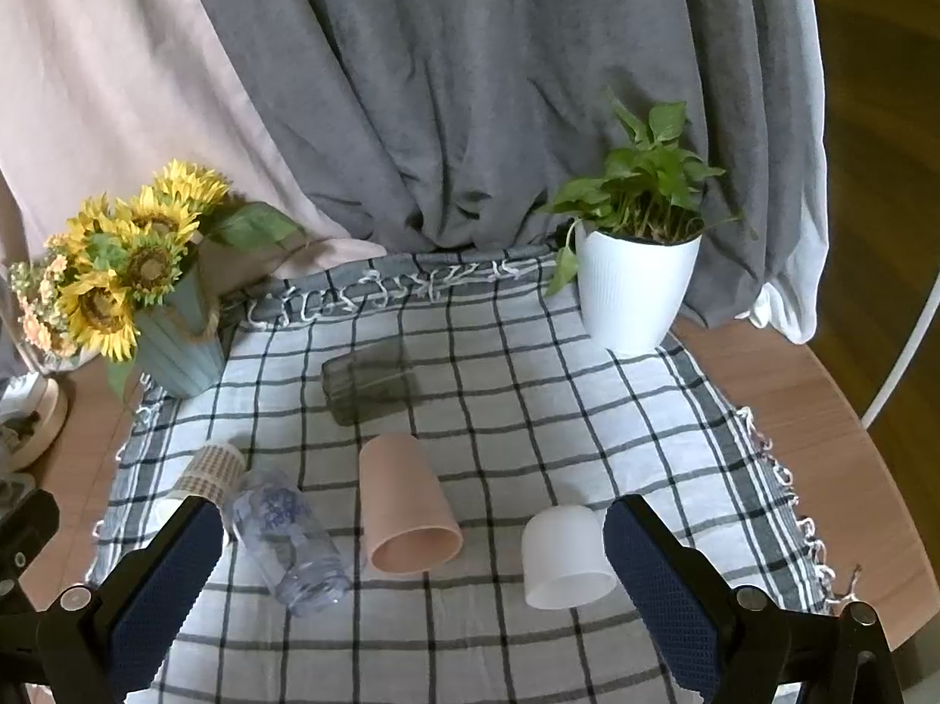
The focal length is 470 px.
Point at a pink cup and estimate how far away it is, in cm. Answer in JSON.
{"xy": [406, 503], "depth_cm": 33.7}
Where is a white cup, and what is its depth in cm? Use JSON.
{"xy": [565, 555], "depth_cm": 29.5}
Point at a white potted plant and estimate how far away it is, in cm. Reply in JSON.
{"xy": [633, 284], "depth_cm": 42.5}
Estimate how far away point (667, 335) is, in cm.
50.4
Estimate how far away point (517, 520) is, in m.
0.380
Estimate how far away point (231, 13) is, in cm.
37.6
